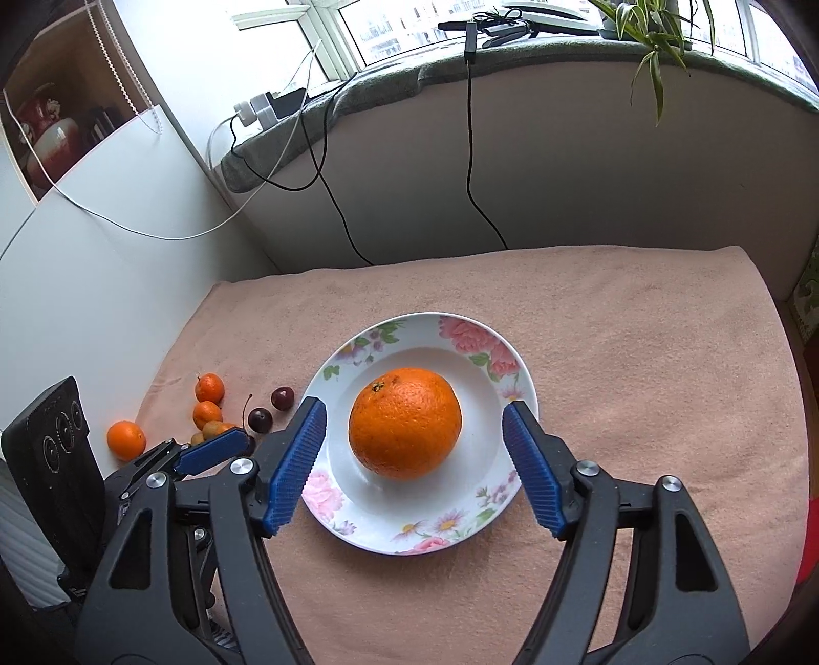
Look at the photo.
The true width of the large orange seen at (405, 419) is 64 mm.
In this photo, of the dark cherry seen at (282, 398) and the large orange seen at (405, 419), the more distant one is the dark cherry.
